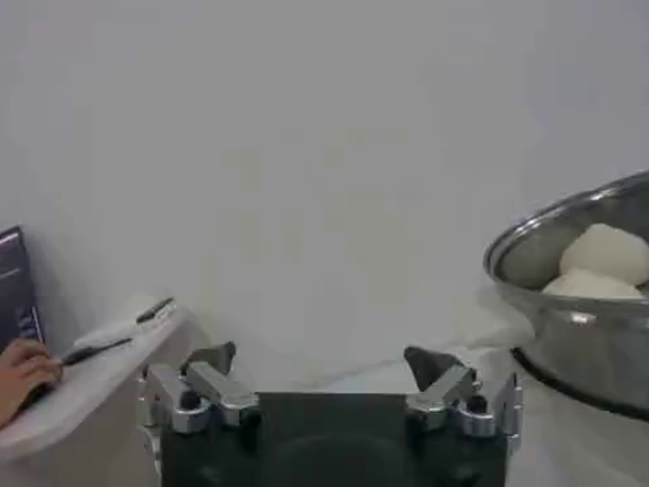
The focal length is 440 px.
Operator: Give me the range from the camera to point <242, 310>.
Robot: 750 mm
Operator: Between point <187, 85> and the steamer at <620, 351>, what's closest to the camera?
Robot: the steamer at <620, 351>
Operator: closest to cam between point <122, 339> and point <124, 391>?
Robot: point <122, 339>
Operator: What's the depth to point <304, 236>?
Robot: 711 mm
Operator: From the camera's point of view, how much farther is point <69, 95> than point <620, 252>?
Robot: 333 mm
